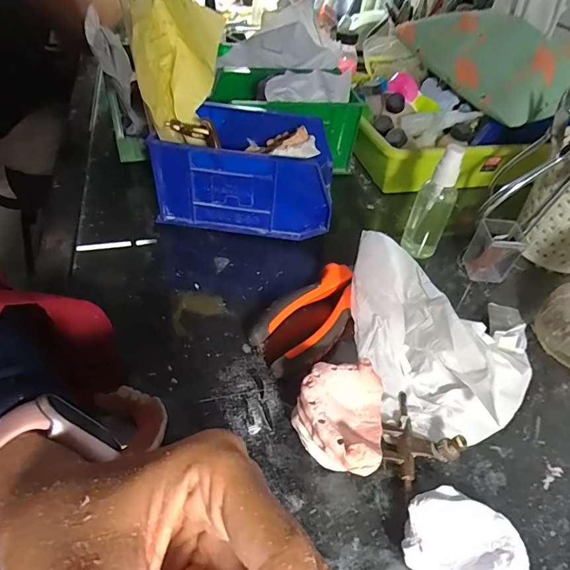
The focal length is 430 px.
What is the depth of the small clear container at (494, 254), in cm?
40.3
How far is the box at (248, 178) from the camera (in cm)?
43.2
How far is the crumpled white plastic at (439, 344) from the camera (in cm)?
31.7
